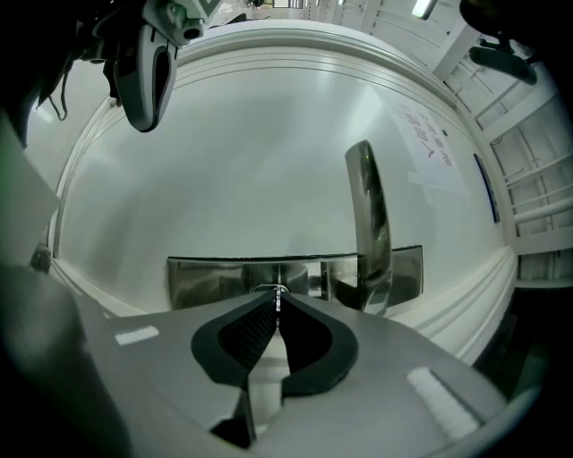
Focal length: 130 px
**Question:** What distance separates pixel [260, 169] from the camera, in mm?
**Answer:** Around 162 mm.

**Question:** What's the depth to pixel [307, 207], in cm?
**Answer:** It's 15.5 cm away.

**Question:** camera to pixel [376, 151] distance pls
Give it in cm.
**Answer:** Somewhere near 17.3 cm.

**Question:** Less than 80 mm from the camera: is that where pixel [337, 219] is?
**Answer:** no

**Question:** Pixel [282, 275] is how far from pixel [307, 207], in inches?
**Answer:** Close to 3.2 in.

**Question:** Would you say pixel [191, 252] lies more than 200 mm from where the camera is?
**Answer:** no

